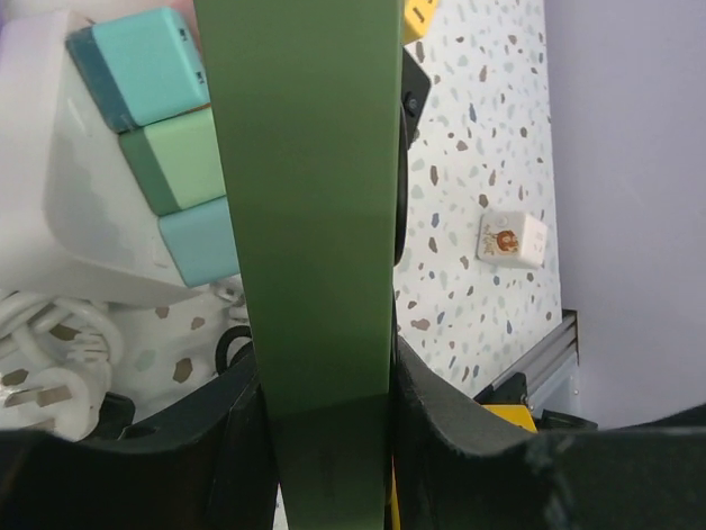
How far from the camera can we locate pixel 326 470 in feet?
0.367

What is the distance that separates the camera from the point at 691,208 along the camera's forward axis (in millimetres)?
567

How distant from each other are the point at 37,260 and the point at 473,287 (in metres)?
0.444

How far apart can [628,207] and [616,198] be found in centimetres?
2.1

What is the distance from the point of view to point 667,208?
0.586 metres

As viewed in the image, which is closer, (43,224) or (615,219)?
(43,224)

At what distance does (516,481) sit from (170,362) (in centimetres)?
27.4

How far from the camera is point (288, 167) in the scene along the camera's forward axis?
67mm

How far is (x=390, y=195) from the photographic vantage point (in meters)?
0.071

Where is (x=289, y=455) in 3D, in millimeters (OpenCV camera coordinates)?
(-16, 47, 109)

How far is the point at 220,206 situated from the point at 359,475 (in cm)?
14.9

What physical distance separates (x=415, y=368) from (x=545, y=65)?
64.3 cm

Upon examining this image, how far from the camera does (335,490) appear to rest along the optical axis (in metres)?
0.117

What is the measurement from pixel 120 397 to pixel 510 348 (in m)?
0.487

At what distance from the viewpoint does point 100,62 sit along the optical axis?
0.183 m

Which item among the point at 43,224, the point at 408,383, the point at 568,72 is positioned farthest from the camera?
the point at 568,72

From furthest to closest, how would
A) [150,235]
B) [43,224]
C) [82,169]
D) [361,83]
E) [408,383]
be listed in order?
[150,235] → [82,169] → [43,224] → [408,383] → [361,83]

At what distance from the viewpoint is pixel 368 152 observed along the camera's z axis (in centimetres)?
6.7

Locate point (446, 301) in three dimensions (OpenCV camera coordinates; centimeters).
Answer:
(10.2, 3.9, 47.5)

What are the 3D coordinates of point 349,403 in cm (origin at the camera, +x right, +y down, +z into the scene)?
(-0.1, 3.1, 9.9)

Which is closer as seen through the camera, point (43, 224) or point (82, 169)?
point (43, 224)

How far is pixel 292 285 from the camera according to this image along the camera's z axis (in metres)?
0.080
